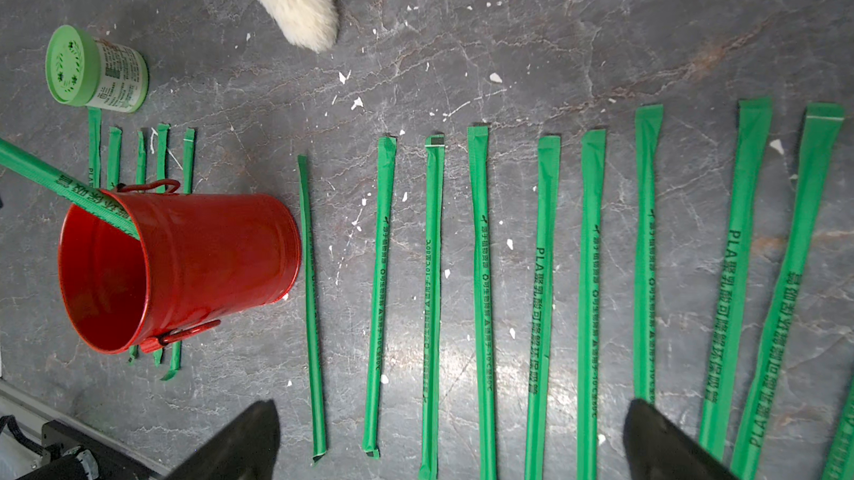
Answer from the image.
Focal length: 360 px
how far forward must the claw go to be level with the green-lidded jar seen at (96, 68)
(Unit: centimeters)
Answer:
28.5 cm
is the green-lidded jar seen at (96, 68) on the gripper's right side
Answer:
no
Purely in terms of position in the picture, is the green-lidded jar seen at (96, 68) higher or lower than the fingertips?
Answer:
higher
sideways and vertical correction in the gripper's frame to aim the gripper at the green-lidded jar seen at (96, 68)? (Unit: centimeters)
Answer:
left by 33.3 cm / up by 5.3 cm
